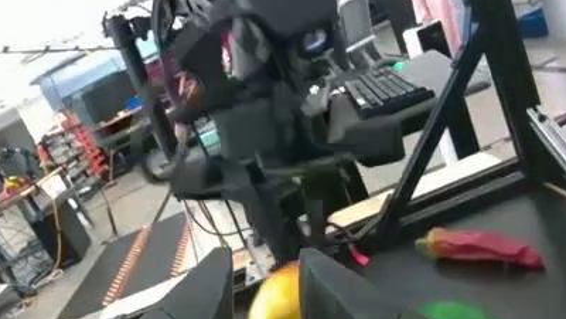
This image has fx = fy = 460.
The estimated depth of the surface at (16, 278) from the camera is 3761 millimeters.
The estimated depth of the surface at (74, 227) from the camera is 4185 millimeters.
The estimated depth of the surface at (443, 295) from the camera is 523 millimeters.
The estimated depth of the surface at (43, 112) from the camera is 4762 millimeters.
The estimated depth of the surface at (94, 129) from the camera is 5023 millimeters.
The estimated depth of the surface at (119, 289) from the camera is 3049 millimeters.
